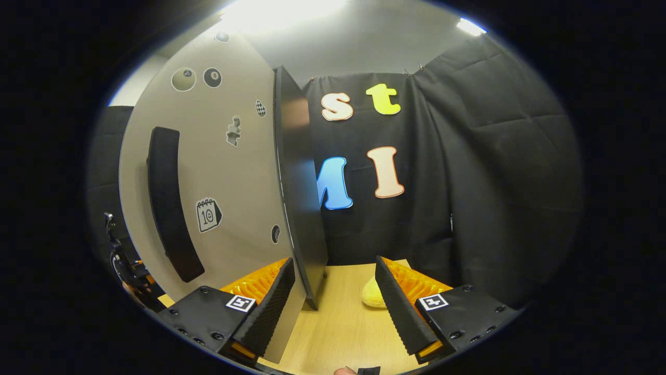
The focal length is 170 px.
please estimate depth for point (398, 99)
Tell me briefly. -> About 77.4cm.
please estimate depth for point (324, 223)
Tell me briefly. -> About 80.6cm.
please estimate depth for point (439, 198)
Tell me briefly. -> About 68.6cm.
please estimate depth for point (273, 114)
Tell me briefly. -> About 34.3cm.
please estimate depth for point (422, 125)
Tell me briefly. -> About 71.4cm.
